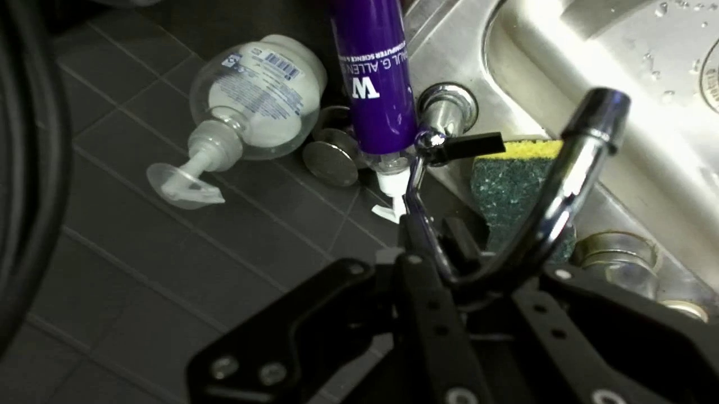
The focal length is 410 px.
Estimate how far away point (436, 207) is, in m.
0.398
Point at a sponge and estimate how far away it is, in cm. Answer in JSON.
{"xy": [510, 171], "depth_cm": 31.1}
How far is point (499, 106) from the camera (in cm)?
31.2
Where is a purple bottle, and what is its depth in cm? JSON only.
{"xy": [368, 28], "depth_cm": 25.5}
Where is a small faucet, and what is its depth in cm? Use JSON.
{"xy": [495, 276], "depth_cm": 10.9}
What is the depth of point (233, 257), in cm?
29.8
